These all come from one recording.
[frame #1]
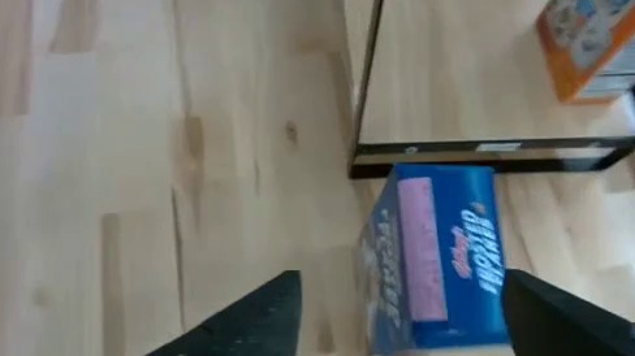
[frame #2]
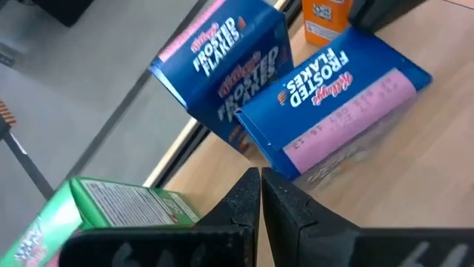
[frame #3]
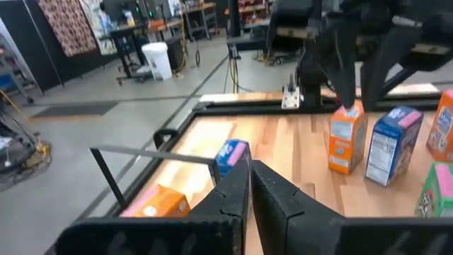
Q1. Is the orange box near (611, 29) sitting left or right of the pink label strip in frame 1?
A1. right

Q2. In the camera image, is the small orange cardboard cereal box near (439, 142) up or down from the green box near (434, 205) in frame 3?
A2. up

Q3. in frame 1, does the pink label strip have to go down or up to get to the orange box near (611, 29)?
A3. up

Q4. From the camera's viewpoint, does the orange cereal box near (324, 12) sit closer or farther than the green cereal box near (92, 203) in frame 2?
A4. farther

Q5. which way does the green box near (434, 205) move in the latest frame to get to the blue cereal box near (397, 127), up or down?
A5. up

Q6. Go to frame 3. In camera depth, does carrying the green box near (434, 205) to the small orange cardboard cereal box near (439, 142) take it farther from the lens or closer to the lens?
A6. farther

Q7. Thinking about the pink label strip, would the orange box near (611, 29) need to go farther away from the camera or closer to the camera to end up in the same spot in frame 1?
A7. closer

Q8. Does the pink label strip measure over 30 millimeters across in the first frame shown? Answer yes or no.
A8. no

